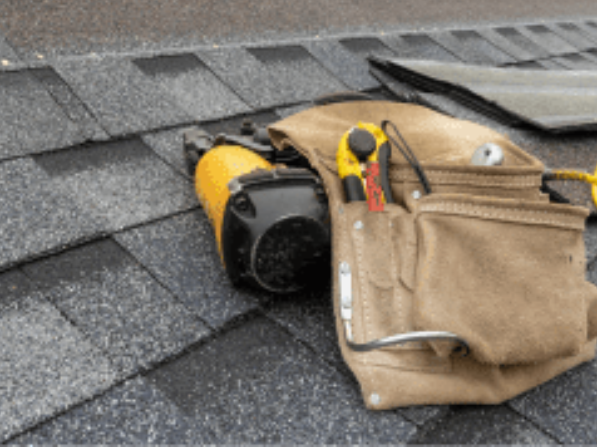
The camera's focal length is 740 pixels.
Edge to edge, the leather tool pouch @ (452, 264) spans 27.3 cm.
